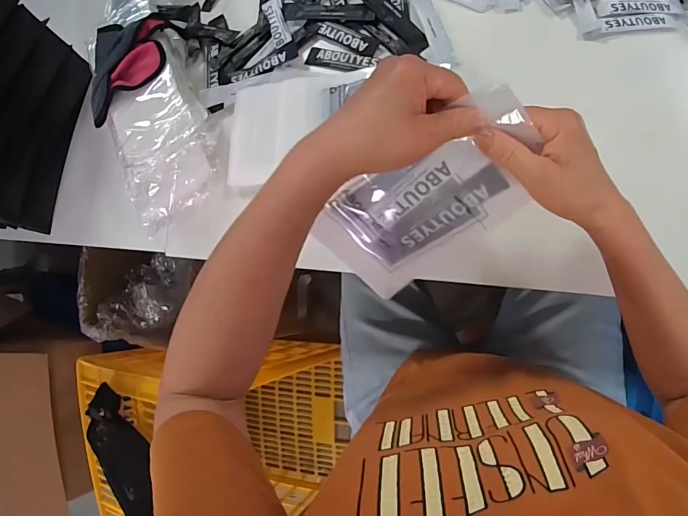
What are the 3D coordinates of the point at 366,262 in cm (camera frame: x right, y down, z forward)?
(2.0, 0.4, 39.6)

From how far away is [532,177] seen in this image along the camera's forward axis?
275mm

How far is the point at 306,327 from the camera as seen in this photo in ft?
4.004

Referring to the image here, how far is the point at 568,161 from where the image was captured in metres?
0.268

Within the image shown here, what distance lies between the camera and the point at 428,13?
0.474 meters

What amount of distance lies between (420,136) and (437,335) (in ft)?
1.353

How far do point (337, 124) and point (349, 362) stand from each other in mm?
450

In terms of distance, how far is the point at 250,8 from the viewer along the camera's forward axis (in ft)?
1.843

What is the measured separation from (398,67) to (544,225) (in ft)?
0.751

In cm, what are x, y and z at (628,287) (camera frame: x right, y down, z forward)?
(21.2, 2.1, 28.8)

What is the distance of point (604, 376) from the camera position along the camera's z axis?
49.0 cm

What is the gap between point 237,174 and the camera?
0.520 m

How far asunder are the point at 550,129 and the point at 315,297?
98.3 cm

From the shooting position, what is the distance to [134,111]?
517 mm

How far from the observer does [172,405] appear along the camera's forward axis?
0.274 m

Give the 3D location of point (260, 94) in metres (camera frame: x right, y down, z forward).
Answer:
(-0.111, -0.194, 0.512)
